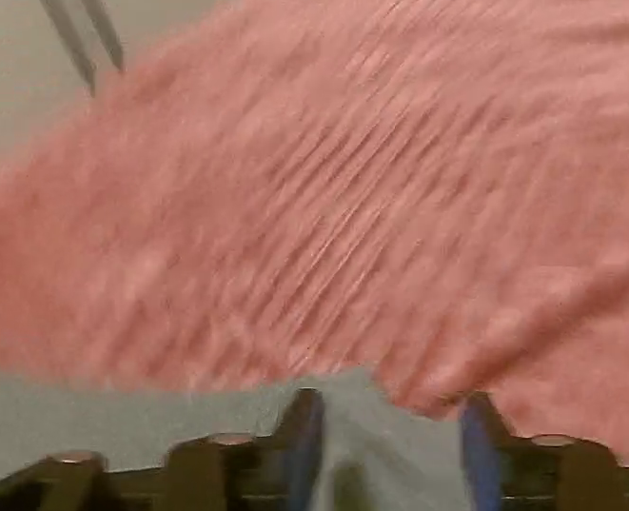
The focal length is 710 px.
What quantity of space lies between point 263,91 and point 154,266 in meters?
0.14

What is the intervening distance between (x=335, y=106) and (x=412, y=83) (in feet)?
0.14

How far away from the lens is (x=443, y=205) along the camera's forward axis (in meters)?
0.29

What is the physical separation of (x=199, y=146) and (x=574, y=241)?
0.23 metres

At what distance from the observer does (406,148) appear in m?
0.33

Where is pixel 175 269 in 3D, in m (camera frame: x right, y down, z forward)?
(-0.065, 0.007, 0.329)

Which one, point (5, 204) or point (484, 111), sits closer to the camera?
point (484, 111)

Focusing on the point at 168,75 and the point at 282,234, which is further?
the point at 168,75

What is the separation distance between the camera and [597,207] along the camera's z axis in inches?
9.85

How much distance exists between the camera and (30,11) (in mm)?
1145

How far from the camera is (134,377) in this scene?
28.8 cm

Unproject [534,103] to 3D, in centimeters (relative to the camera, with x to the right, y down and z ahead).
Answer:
(10.1, -7.1, 31.4)

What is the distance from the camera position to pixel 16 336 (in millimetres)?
338

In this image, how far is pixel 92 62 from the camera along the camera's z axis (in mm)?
1242

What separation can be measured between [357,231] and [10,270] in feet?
0.70

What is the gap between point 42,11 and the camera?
1.16 m

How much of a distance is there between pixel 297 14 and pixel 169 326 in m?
0.29

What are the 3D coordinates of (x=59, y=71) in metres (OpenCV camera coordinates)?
(-0.471, -0.330, 1.216)

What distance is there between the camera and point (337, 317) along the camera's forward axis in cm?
26.4

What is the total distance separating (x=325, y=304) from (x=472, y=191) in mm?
77
